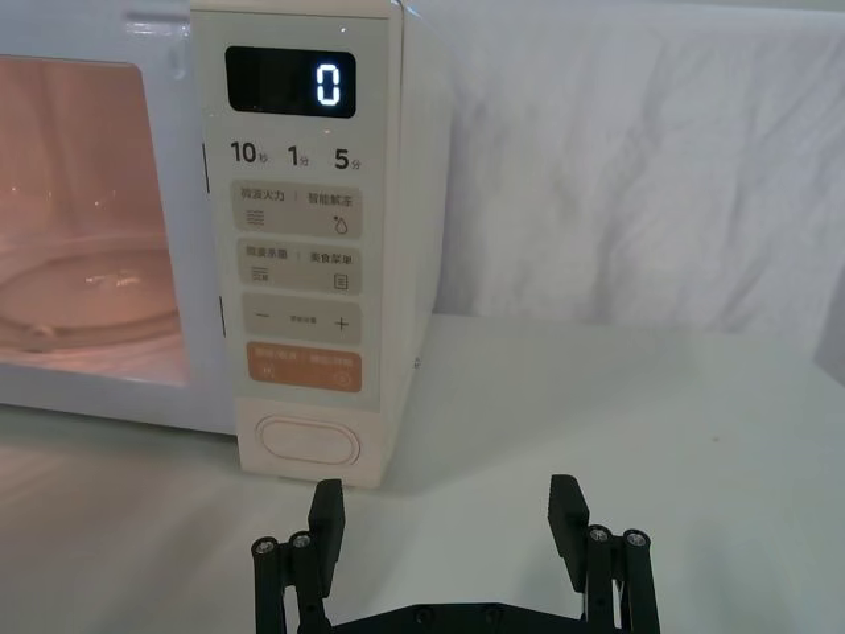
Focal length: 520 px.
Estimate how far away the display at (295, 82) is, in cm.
21.1
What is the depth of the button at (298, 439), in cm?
28.8
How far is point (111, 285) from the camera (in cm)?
42.2
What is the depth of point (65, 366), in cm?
32.2
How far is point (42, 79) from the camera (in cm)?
50.0
